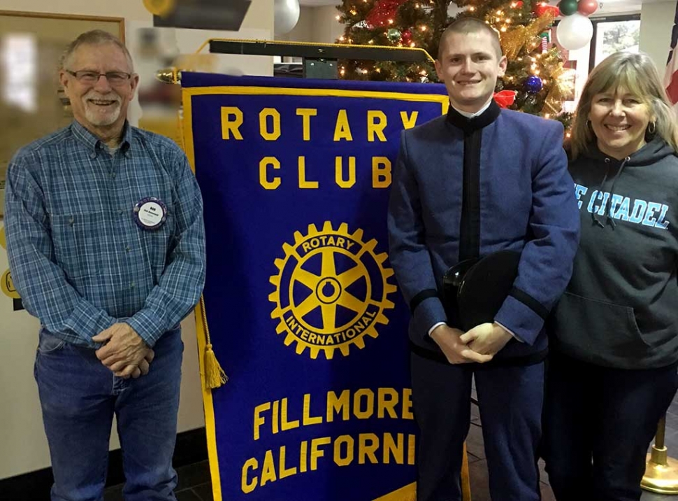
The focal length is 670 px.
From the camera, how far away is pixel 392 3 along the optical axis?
3410mm

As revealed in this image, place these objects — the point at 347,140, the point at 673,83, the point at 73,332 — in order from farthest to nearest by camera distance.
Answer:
the point at 673,83 > the point at 347,140 > the point at 73,332

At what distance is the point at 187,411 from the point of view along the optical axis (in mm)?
2797

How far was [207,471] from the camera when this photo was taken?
9.20 feet

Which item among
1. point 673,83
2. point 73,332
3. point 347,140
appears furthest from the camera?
point 673,83

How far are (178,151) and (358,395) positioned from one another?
0.96 metres

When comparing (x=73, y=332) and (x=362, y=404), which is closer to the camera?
(x=73, y=332)

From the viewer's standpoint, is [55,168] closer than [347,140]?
Yes

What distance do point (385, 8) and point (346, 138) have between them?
165 centimetres

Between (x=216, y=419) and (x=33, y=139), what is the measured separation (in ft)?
3.70

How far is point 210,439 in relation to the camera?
1971 millimetres

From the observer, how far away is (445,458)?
1910 mm

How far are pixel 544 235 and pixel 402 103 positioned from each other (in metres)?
0.67

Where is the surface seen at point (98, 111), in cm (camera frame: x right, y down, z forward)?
(-60, -34, 166)

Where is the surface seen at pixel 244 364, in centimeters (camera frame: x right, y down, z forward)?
(-28, 34, 203)

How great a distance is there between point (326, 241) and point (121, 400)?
748 mm

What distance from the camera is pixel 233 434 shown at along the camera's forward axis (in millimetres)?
2006

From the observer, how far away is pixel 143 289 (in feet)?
5.70

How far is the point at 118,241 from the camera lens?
1697 mm

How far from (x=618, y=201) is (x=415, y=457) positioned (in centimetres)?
106

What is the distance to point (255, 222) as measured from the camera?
2004 millimetres

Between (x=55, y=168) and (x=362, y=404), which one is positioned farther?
(x=362, y=404)

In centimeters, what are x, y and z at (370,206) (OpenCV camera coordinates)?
(10, -14, 210)
